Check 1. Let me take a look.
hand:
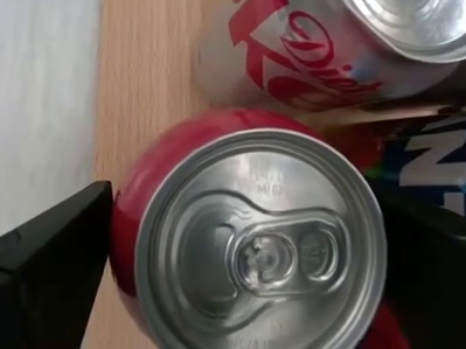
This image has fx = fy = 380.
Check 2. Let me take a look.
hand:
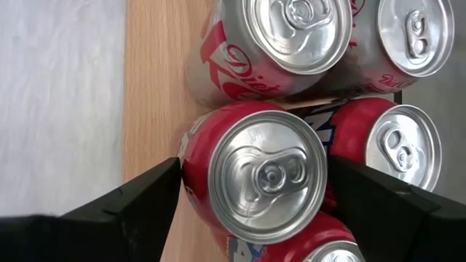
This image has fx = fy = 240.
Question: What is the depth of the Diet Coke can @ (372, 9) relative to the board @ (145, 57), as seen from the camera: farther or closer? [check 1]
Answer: closer

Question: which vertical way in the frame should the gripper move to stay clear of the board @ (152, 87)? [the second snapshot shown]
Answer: down

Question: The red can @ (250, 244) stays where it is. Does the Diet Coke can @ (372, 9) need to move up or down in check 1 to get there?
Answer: down

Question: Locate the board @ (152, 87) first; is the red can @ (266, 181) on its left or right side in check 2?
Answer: right

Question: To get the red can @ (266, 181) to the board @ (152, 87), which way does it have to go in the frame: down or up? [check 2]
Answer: up

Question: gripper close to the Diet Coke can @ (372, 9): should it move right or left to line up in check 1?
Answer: right

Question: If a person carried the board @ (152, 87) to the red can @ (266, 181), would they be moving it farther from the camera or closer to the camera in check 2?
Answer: closer

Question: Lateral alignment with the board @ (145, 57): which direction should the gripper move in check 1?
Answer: left

